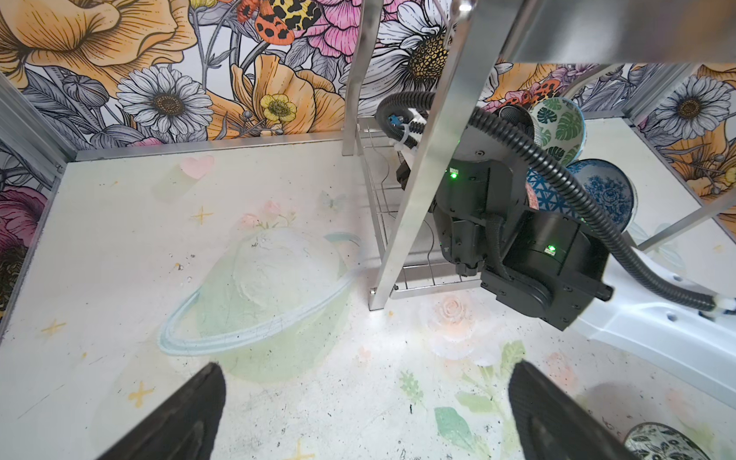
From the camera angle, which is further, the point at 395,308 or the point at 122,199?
the point at 122,199

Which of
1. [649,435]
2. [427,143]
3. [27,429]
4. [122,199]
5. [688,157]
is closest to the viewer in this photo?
[427,143]

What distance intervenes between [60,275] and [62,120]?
0.778ft

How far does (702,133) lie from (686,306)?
0.710 meters

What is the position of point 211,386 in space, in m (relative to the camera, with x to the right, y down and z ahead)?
(-0.045, 0.042, 0.088)

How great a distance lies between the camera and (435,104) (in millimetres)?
149

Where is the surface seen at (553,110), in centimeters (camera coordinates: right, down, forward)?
(31.3, -19.0, 48.7)

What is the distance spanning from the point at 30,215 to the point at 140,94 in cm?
23.2

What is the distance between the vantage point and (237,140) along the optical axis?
54.0 cm

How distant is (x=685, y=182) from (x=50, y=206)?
112.7 centimetres

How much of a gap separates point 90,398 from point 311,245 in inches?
11.16

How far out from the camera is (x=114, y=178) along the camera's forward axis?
0.457m

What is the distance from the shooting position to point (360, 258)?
1.435 ft

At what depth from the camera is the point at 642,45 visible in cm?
12.8

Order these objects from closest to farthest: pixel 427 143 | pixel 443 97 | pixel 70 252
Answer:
1. pixel 443 97
2. pixel 427 143
3. pixel 70 252

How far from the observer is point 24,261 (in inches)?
15.19

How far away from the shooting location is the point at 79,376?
0.334 m

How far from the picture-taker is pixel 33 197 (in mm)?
448

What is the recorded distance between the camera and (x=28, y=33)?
1.154 feet

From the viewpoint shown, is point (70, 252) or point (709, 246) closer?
point (70, 252)

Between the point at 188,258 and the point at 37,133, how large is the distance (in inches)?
11.98

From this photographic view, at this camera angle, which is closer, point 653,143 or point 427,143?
point 427,143

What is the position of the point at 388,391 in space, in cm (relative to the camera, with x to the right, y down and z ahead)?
(2.5, 17.9, 36.1)
